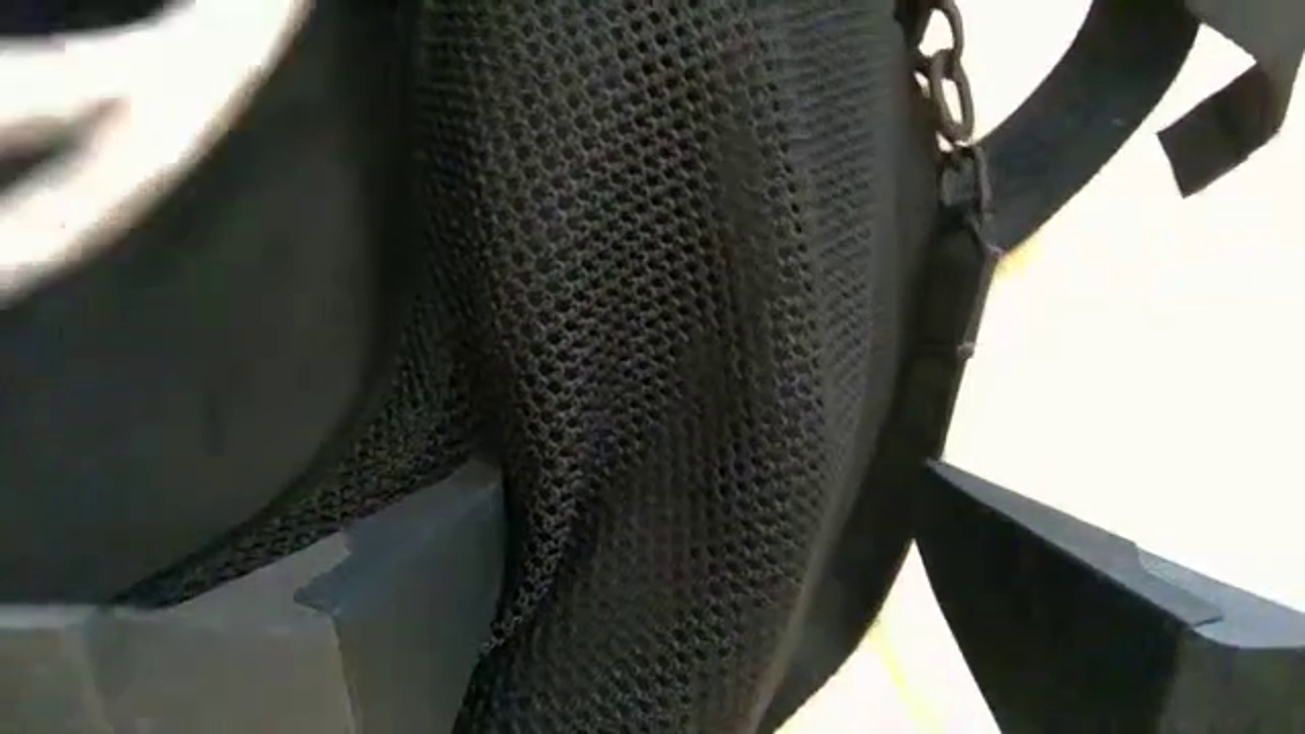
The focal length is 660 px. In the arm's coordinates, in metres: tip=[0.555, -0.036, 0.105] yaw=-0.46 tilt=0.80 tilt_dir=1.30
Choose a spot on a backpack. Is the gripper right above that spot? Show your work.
Backpack: pixel (496, 278)
Spot straight below the gripper: (719, 488)
Gap right in the image ≈ -0.029 m
Gap up in the image ≈ 0.024 m
Image right, in the arm's axes = (cos(yaw), sin(yaw)) = (cos(-0.46), sin(-0.46)) = (0.896, -0.444)
Image up, in the arm's axes = (-sin(yaw), cos(yaw)) = (0.444, 0.896)
Move = gap right * image right + gap up * image up = -0.029 * (0.896, -0.444) + 0.024 * (0.444, 0.896) = (-0.015, 0.034) m
Goal = tip + move = (0.555, -0.036) + (-0.015, 0.034) = (0.540, -0.002) m
Distance to move = sqrt((-0.015)^2 + 0.034^2) = 0.037 m
Lined up (within 0.02 m)? 0.037 >= 0.02, so no
